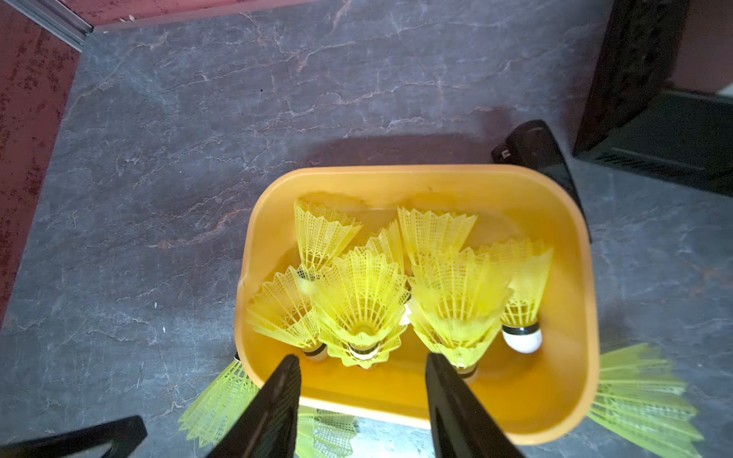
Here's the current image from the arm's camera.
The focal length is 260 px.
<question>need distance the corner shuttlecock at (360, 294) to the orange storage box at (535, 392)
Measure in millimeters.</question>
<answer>137 millimeters</answer>
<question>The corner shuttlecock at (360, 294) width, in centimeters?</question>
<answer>6.2 centimeters</answer>
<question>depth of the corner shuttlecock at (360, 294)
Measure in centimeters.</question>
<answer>18.6 centimeters</answer>
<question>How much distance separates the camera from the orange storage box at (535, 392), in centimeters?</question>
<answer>17.9 centimeters</answer>
